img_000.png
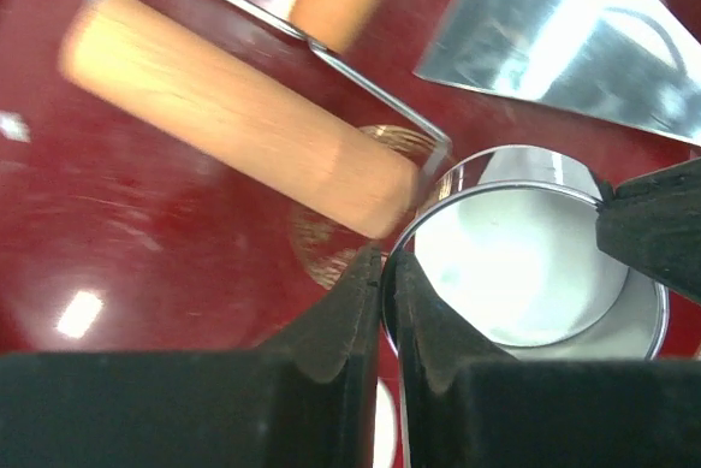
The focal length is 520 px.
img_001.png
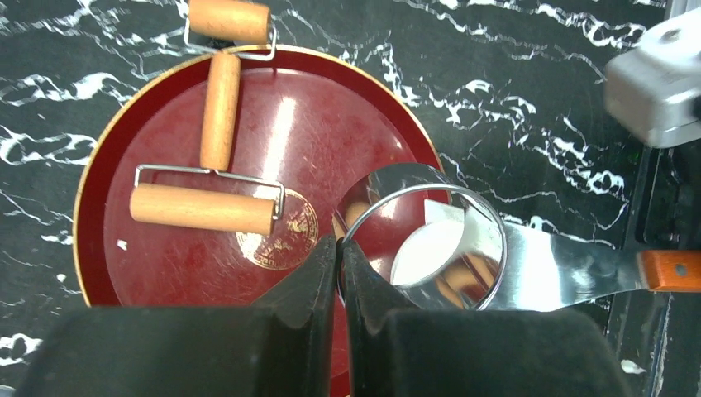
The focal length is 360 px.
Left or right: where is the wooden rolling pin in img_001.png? left
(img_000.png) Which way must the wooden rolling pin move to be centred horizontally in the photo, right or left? right
